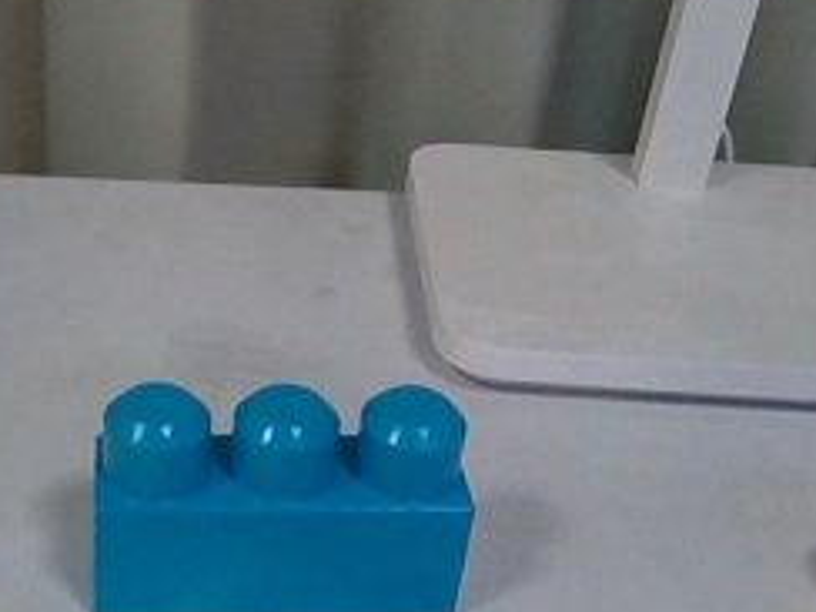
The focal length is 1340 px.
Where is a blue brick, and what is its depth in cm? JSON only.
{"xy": [282, 513], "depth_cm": 33.4}
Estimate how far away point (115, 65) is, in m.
0.61
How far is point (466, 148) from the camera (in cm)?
57.7
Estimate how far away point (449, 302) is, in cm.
46.6
